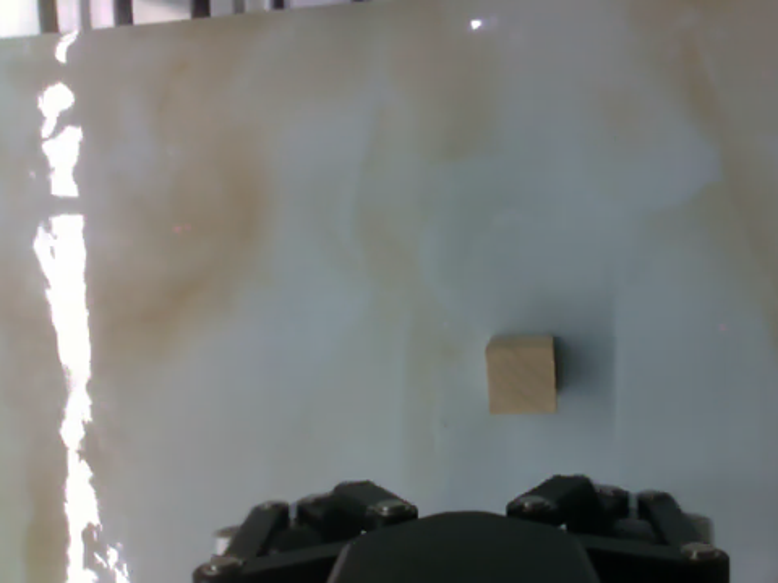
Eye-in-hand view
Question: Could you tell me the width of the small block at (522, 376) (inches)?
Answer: 1.2 in

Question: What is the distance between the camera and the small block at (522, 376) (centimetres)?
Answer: 32.7 cm

